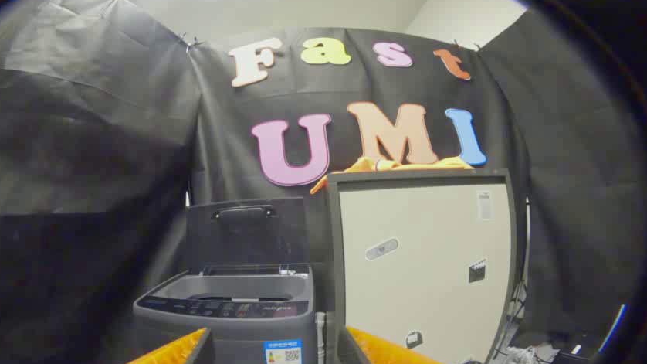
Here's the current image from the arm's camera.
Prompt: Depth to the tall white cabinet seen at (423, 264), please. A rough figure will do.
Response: 15 in

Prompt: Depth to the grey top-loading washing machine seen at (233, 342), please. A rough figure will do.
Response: 12 in

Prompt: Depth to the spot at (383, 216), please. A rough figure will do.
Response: 15 in

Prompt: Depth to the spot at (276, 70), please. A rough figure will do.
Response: 40 in

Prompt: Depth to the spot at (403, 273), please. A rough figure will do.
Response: 15 in

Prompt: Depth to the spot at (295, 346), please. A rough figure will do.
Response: 12 in

